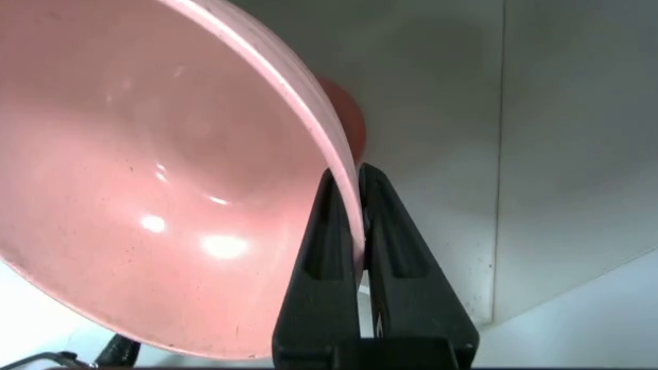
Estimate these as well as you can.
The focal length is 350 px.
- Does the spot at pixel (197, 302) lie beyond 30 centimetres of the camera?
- Nope
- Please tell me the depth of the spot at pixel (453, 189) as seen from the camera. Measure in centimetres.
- 27 centimetres
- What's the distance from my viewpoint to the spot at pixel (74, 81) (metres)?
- 0.13 metres
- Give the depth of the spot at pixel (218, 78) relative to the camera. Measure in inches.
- 5 inches
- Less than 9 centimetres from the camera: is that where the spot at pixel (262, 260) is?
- Nope
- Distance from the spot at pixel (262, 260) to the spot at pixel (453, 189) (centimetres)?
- 17 centimetres
